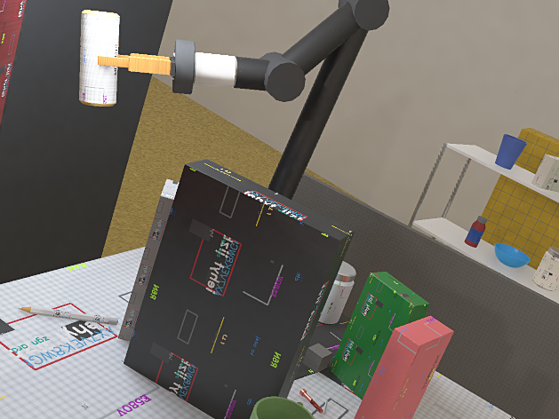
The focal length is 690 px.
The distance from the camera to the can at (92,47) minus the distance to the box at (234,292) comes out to 18 cm.
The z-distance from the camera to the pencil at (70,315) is 96 cm.
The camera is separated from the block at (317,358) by 103 cm.
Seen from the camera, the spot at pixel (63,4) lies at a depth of 115 cm.
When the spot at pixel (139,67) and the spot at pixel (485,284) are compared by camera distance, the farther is the spot at pixel (485,284).
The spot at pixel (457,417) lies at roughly 105 cm from the camera.
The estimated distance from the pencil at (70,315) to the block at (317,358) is 36 cm.
